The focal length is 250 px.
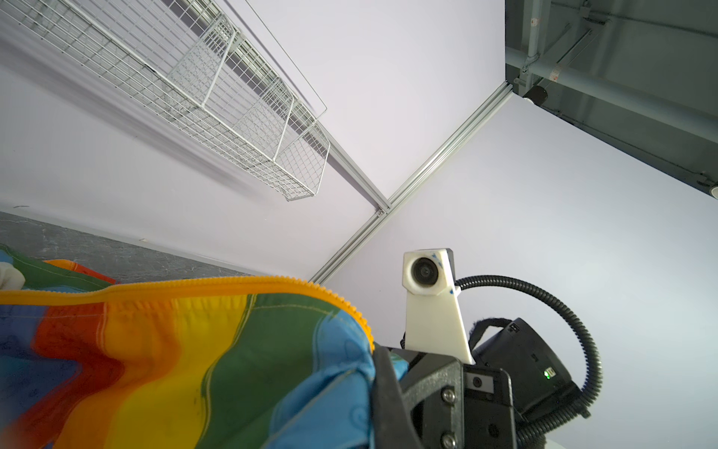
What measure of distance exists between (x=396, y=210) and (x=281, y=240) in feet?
1.310

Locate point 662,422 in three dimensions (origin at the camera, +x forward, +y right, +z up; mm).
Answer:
(491, 584, -367)

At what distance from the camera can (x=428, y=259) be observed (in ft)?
0.595

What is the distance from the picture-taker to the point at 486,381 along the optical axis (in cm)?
15.7

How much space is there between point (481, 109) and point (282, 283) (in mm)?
944

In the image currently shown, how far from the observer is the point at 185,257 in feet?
1.789

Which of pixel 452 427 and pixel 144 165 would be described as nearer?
pixel 452 427

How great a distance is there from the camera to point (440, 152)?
2.845 feet

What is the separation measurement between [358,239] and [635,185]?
0.762 meters

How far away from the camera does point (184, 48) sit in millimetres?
370

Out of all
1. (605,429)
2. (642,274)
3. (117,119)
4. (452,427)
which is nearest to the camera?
(452,427)

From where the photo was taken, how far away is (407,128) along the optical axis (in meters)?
0.721

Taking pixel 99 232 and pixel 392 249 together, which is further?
pixel 392 249

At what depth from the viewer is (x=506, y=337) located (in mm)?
203

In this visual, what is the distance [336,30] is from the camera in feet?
1.512

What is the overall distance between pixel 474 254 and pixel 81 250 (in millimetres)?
841

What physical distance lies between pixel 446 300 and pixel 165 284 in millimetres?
163

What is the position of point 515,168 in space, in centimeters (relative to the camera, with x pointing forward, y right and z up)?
(77.0, 46.4, 15.2)

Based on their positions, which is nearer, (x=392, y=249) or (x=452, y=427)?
(x=452, y=427)

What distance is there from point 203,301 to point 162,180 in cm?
49.4

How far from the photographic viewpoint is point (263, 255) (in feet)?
2.372

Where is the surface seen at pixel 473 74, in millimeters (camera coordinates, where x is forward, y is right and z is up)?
(743, 326, 404)

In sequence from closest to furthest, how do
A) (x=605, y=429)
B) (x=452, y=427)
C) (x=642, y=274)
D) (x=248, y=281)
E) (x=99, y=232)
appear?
(x=248, y=281) < (x=452, y=427) < (x=99, y=232) < (x=605, y=429) < (x=642, y=274)
